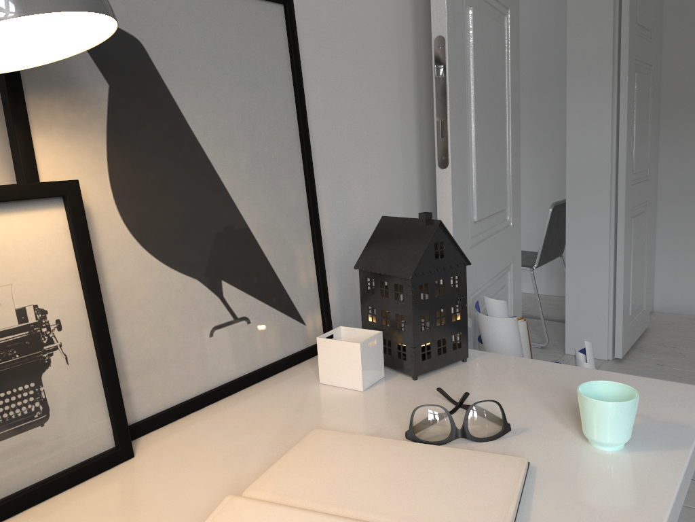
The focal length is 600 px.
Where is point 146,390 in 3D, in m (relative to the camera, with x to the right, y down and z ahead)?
(-0.26, 0.17, 0.79)

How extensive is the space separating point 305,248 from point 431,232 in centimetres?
25

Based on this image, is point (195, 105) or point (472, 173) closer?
point (195, 105)

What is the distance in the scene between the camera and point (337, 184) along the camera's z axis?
1.22 m

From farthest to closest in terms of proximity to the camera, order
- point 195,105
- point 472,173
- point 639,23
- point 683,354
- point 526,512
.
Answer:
point 683,354 > point 639,23 > point 472,173 > point 195,105 > point 526,512

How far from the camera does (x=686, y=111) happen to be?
367 centimetres

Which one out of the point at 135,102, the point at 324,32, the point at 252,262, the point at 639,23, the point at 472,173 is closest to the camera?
the point at 135,102

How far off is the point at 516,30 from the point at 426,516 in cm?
156

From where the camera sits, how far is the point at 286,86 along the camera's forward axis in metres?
1.01

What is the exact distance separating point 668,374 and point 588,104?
4.44ft

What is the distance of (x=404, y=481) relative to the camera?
61 cm

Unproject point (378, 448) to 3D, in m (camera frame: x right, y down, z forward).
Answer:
(0.04, 0.22, 0.69)

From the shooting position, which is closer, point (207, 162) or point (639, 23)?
point (207, 162)

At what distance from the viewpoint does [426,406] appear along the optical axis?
72 cm

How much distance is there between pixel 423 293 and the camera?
35.5 inches

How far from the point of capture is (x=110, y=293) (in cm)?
75

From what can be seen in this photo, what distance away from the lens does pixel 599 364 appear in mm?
3039

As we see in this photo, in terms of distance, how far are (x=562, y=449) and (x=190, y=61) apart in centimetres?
70

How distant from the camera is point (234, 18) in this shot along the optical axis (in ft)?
3.02

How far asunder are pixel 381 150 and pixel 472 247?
324 mm

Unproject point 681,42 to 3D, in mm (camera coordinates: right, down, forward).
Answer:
(2012, -1301, 3623)

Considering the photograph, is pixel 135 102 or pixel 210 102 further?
pixel 210 102

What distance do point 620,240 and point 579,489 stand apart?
261 cm
